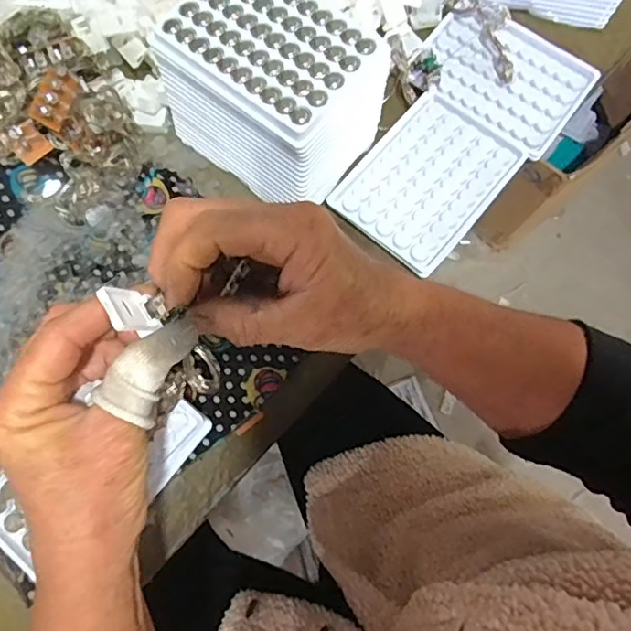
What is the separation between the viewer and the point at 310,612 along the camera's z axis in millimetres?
429

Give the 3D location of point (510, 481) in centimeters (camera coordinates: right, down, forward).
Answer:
(17.7, 15.0, 50.7)

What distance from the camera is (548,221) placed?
116.1 centimetres

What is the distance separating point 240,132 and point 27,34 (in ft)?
0.62

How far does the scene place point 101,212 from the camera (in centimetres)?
40.9

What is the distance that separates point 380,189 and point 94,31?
243 millimetres

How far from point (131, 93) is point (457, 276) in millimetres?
837

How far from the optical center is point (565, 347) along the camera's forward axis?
31.1 cm

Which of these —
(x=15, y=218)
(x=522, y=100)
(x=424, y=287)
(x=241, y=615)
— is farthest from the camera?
(x=241, y=615)

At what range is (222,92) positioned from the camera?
342 millimetres

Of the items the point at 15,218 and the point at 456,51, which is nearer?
the point at 15,218

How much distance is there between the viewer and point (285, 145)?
34.1 cm

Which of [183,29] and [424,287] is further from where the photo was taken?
[183,29]

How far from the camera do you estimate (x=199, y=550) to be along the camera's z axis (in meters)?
0.53

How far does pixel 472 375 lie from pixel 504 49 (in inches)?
11.62

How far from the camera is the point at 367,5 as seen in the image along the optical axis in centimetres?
44.1

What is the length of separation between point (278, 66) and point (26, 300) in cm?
24.0

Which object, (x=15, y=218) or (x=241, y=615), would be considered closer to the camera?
(x=15, y=218)

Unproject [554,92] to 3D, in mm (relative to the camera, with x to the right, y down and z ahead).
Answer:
(190, -177, 436)

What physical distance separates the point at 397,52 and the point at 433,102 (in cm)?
4.9

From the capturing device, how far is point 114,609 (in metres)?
0.24

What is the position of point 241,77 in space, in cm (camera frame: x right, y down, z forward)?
(-4.5, -14.7, 33.5)

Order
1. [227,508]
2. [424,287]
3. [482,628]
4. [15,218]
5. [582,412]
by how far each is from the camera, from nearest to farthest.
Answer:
[482,628], [424,287], [582,412], [15,218], [227,508]
